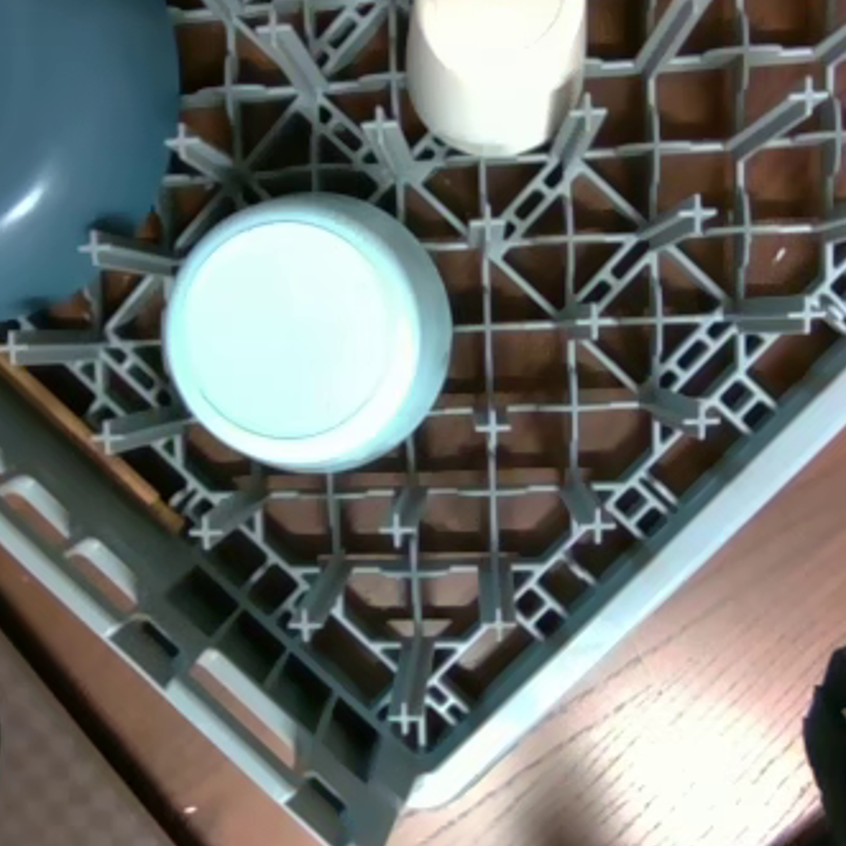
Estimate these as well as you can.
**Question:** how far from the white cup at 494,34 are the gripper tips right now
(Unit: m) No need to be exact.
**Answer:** 0.25 metres

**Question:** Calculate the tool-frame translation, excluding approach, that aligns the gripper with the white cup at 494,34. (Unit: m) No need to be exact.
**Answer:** right 0.03 metres, up 0.07 metres

